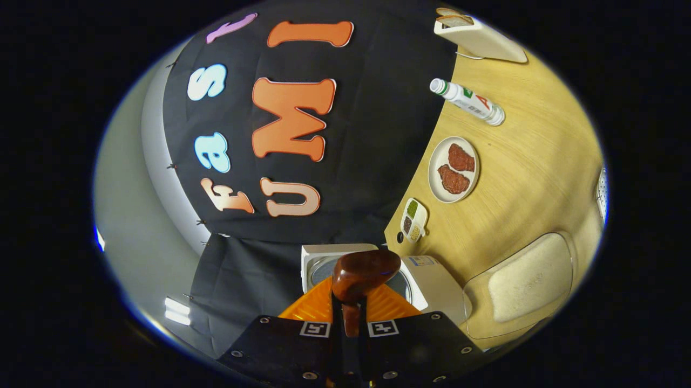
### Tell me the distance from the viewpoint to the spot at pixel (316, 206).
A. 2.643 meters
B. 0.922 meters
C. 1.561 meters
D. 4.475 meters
B.

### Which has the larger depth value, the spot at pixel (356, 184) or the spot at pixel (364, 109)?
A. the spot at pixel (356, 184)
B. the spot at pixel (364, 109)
A.

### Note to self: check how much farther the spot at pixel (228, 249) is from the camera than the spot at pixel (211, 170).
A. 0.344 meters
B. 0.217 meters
A.

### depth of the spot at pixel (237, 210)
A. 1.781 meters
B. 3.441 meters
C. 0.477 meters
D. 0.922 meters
D.

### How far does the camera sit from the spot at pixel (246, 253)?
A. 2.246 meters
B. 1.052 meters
B.

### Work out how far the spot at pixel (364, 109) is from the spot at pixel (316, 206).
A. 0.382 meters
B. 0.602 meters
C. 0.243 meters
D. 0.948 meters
B.

